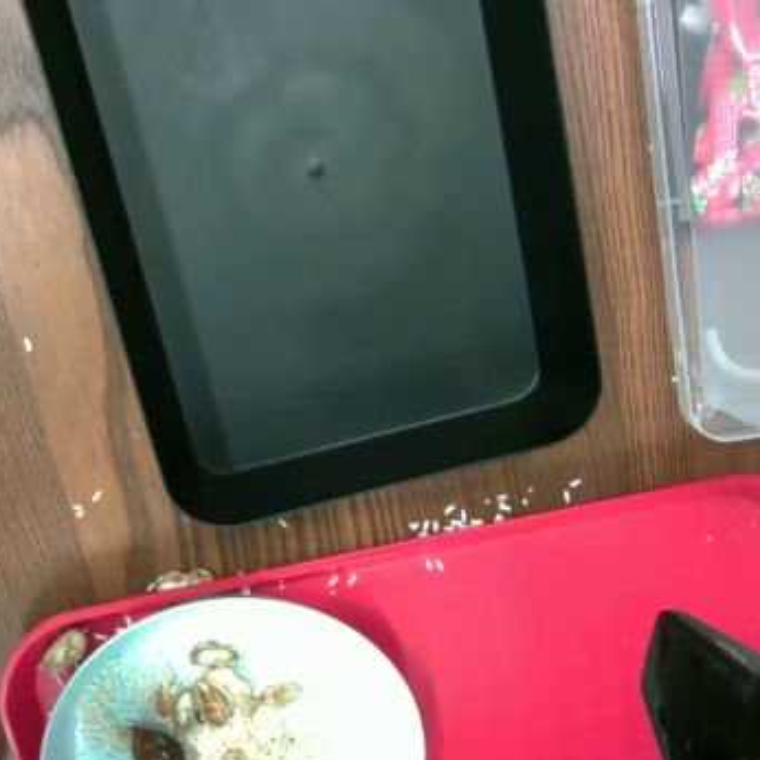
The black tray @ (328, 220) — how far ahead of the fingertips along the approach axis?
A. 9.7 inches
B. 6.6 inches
A. 9.7 inches
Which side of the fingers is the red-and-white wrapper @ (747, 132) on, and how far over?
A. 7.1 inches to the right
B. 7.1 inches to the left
A. 7.1 inches to the right
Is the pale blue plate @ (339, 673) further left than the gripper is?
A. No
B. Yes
A. No
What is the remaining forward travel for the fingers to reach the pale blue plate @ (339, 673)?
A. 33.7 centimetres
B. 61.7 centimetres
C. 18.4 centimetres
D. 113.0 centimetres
C. 18.4 centimetres
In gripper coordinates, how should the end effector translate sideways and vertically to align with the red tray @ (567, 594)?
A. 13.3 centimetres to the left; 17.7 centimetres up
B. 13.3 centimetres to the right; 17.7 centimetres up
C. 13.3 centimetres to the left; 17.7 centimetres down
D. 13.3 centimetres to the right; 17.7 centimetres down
D. 13.3 centimetres to the right; 17.7 centimetres down
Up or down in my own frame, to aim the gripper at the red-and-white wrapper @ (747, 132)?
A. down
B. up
B. up
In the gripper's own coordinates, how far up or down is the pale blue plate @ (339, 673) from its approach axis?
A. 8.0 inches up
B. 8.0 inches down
B. 8.0 inches down
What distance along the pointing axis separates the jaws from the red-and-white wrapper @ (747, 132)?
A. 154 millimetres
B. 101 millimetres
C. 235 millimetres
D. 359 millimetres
C. 235 millimetres
